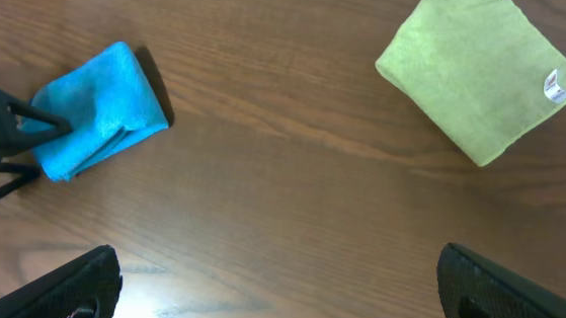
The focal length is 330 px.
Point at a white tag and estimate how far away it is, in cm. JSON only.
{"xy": [556, 93], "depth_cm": 37.5}
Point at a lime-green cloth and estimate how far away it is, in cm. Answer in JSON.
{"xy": [469, 59], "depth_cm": 38.8}
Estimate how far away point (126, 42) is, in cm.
43.8
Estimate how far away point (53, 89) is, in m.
0.384
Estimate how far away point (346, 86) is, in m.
0.401
